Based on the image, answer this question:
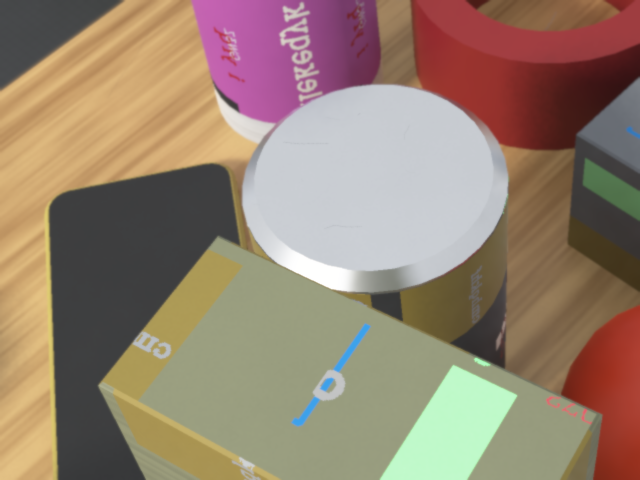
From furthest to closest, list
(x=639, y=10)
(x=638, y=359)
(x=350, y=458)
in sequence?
(x=639, y=10)
(x=638, y=359)
(x=350, y=458)

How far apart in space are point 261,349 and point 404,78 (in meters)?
0.300

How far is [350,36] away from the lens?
461mm

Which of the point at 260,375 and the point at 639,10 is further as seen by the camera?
the point at 639,10

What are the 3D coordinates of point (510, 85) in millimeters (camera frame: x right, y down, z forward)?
(70, -57, 457)

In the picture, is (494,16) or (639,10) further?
(494,16)

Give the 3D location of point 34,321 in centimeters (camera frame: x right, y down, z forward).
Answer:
(-10.6, 3.0, 46.0)

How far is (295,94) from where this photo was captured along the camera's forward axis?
47.1cm

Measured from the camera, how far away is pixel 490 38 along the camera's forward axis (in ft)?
1.488

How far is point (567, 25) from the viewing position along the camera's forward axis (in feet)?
1.706

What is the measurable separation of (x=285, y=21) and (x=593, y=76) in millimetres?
113

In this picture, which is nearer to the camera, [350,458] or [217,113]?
[350,458]

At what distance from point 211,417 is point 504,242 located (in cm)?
15.0

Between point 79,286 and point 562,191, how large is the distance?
7.24 inches

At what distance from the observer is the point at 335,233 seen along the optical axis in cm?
33.1

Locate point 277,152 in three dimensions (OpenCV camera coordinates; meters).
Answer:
(-0.012, -0.025, 0.350)

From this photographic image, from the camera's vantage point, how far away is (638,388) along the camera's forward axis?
34.2 cm

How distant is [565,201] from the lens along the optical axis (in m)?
0.466

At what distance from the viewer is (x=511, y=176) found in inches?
18.73

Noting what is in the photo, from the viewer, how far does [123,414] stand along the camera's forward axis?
0.766 ft

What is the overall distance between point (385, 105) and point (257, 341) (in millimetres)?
142

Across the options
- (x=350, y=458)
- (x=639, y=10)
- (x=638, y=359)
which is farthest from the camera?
(x=639, y=10)

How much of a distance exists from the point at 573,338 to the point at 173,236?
151 mm
